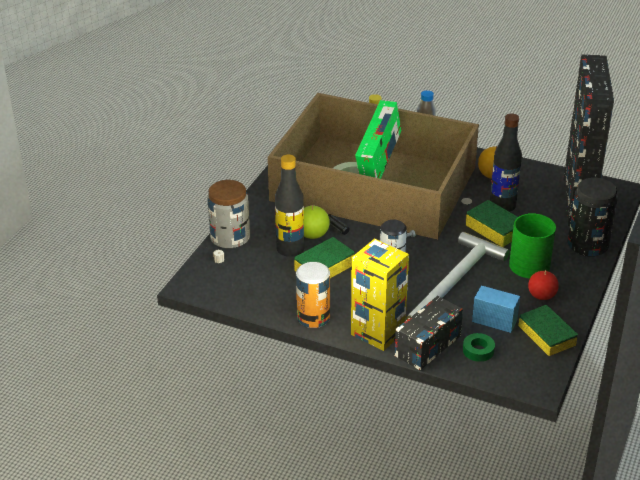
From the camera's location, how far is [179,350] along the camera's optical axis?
3378 mm

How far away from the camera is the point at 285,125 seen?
14.221 feet

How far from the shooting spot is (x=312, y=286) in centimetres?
228.7

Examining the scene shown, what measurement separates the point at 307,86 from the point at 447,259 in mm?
2147

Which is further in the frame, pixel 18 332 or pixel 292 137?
pixel 18 332

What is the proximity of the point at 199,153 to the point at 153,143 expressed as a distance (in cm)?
18.2

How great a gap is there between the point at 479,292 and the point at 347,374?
40.07 inches

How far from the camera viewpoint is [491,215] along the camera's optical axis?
259.3cm

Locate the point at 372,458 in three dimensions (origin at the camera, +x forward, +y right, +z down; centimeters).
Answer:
(305.0, 13.5, 56.1)

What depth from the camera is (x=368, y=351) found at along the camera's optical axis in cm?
230.3

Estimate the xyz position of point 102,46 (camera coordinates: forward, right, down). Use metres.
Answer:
(4.824, -0.883, -0.786)

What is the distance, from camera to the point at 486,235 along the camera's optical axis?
2584 millimetres

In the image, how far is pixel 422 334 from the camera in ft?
7.33

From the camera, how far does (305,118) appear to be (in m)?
2.79

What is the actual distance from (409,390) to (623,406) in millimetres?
798

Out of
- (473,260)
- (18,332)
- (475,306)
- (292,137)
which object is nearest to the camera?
(475,306)

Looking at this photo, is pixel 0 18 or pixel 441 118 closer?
pixel 441 118
